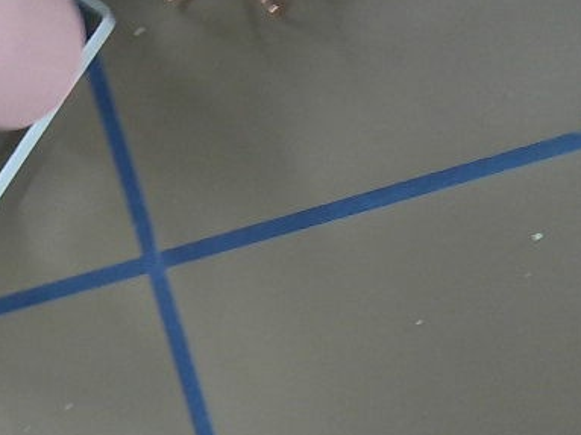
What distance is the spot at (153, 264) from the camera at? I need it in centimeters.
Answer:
37.8
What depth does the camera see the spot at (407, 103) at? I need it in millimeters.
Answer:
391
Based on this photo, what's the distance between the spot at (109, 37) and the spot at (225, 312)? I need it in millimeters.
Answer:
166
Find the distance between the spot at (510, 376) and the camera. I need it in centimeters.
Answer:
37.6
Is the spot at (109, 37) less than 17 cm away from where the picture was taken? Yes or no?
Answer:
No
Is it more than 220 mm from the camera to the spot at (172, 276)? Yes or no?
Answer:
Yes
